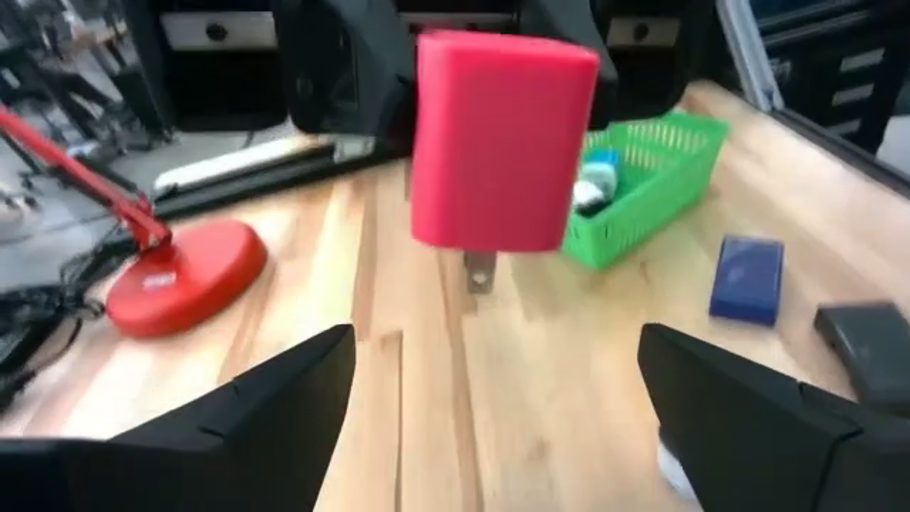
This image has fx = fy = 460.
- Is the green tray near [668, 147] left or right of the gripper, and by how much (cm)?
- For the green tray near [668, 147]: 16 cm right.
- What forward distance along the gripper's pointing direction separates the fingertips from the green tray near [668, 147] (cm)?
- The green tray near [668, 147]: 30 cm.
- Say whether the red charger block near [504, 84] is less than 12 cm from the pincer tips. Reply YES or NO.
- YES
